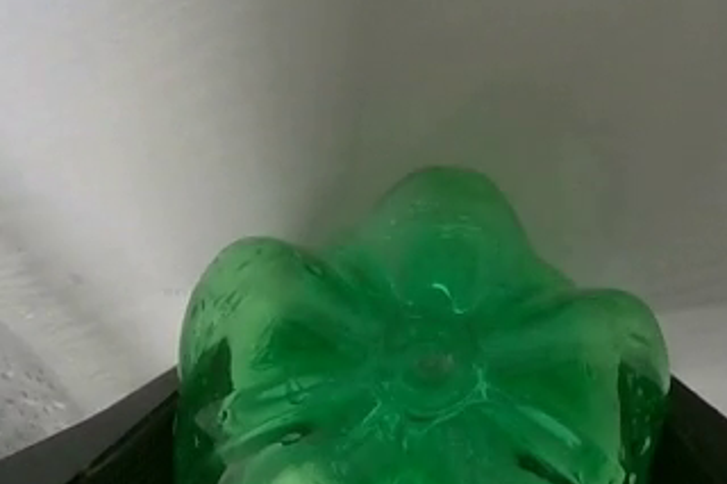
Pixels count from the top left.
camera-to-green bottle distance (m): 0.10
